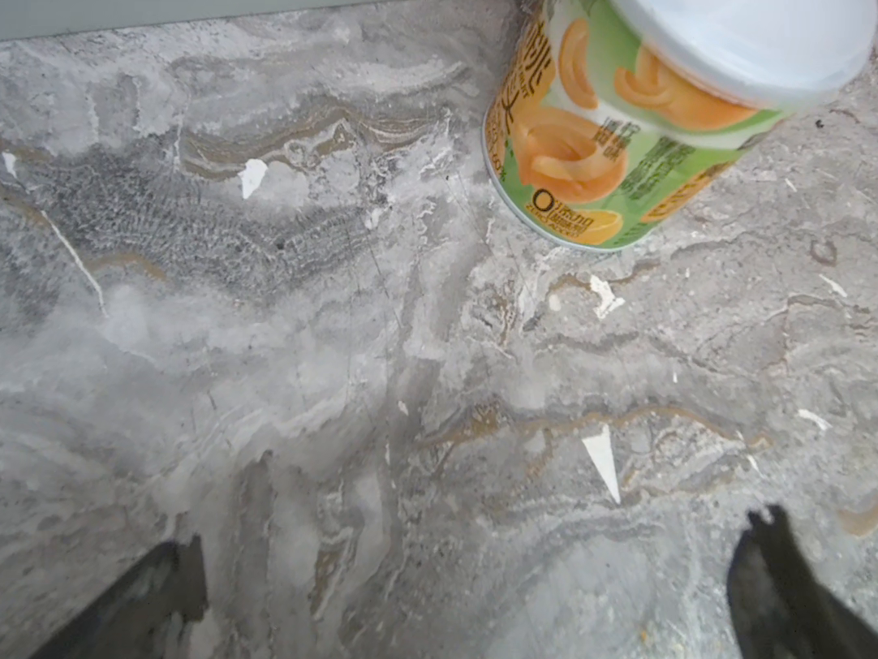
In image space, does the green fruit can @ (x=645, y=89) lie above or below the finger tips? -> Above.
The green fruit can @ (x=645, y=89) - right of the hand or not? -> Yes.
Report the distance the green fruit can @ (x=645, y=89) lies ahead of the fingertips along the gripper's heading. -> 6.7 centimetres.
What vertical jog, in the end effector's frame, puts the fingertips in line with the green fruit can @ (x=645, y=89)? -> Up by 6.3 centimetres.
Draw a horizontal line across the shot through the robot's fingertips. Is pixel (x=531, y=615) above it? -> No.
